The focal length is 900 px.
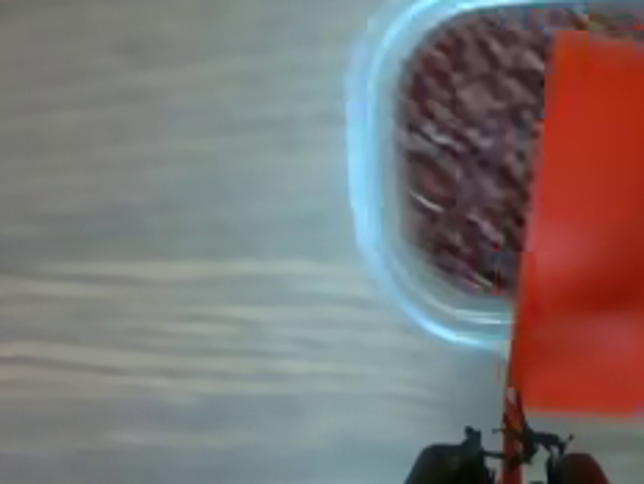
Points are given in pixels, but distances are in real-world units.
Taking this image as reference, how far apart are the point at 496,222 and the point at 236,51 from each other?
0.126 meters

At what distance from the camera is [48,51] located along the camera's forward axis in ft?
1.198

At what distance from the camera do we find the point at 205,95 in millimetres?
352

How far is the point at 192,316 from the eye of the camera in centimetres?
36.6

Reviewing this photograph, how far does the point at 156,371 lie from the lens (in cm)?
37.3

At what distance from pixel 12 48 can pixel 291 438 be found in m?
0.181

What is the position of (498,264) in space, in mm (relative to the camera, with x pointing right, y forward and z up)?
(57, 283, -7)

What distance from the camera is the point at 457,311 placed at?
0.891ft

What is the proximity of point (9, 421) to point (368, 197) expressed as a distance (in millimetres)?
197

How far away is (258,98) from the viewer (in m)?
0.347

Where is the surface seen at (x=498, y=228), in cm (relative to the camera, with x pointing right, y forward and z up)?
(5.7, 28.2, 0.4)

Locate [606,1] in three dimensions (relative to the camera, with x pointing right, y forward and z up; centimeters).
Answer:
(8.5, 25.7, 7.3)

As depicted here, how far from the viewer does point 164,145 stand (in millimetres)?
359

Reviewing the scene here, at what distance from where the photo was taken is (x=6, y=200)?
37.8 cm

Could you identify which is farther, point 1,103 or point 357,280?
point 1,103

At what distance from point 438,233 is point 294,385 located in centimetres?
10.4

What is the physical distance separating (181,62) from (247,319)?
0.100m

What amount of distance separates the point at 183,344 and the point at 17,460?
0.082 m

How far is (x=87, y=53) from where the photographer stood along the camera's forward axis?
0.362 meters
